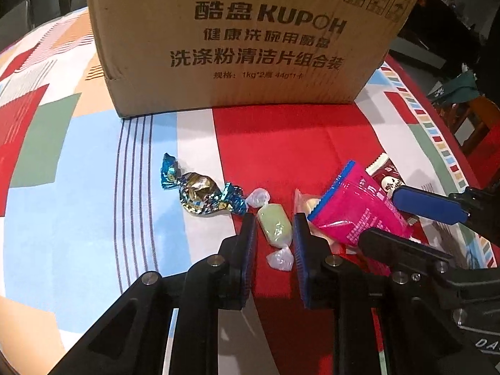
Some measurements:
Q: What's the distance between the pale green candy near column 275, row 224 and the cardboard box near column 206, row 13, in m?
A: 0.132
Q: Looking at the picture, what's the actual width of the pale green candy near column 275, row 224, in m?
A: 0.017
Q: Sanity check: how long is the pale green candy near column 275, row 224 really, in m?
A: 0.028
